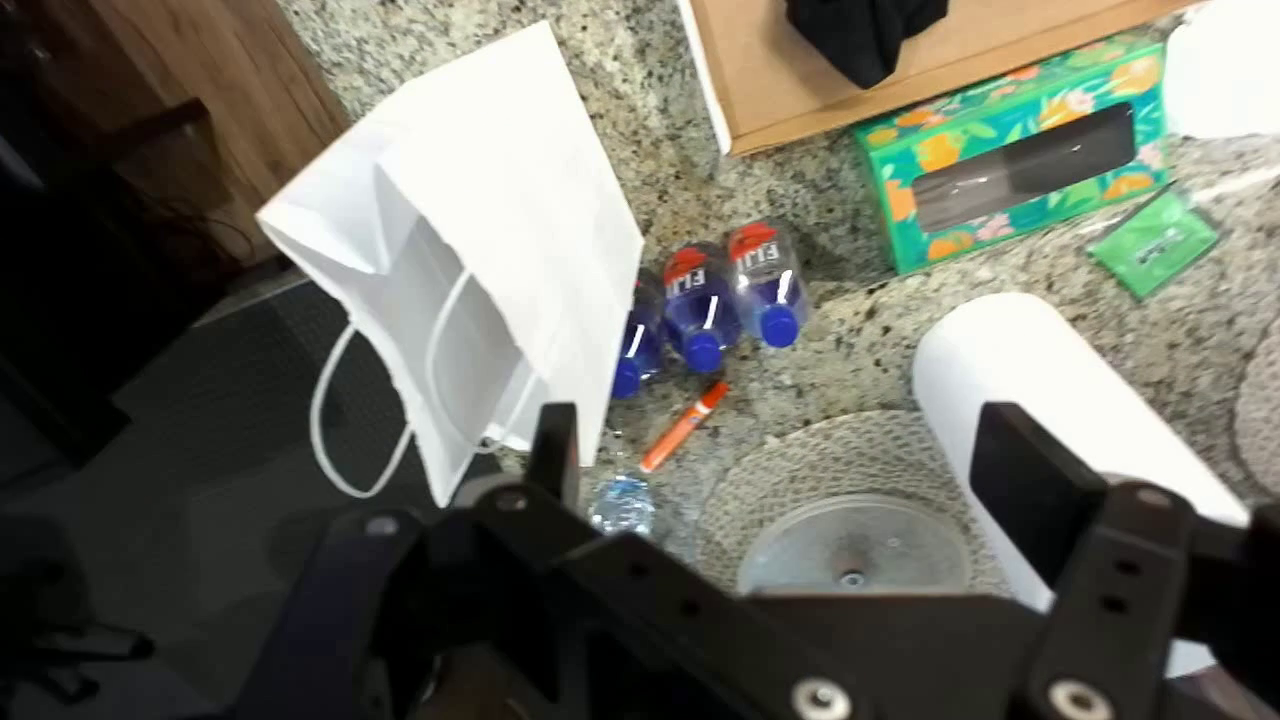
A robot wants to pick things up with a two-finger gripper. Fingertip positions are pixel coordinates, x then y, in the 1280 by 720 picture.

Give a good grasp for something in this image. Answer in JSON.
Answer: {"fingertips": [[775, 350], [804, 284]]}

